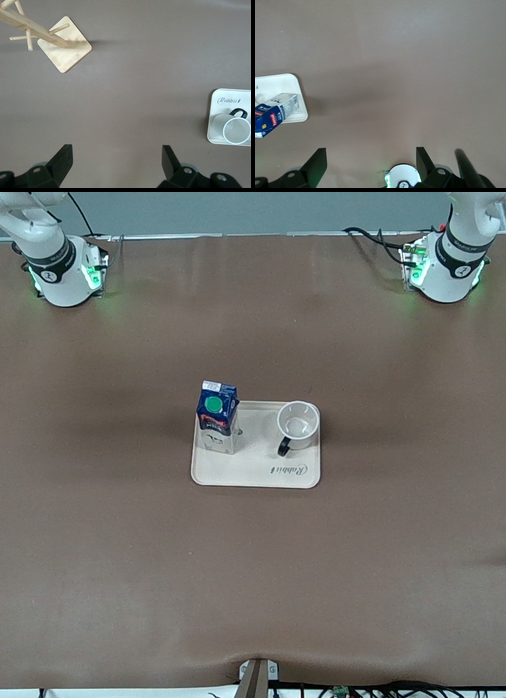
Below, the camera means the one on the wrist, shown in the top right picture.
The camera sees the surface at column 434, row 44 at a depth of 55.9 centimeters.
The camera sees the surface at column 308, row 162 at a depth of 12.1 centimeters.
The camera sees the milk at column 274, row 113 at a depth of 52.7 centimeters.
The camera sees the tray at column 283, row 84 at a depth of 64.2 centimeters.
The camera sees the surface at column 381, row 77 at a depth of 61.0 centimeters.
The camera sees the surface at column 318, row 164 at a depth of 13.0 centimeters.
